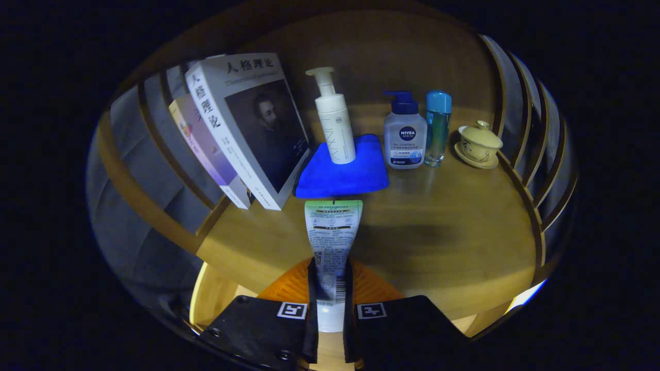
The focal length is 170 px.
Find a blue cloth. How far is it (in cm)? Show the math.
Pixel: (331, 179)
Endpoints: (300, 176), (383, 160)
Size in pixels = sqrt((383 - 300)**2 + (176 - 160)**2) = 85 px
Physical size ~ 13.0 cm
Depth = focal length * physical size / size in pixels = 170 * 13.0 / 85 = 26.0 cm
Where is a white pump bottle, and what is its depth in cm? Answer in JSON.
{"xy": [331, 102], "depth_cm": 19.4}
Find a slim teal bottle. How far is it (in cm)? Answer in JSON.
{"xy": [439, 99], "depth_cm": 14.8}
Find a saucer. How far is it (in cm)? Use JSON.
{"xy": [464, 157], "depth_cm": 21.9}
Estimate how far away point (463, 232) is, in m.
0.15
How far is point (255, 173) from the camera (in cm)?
19.3
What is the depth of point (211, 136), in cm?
17.6
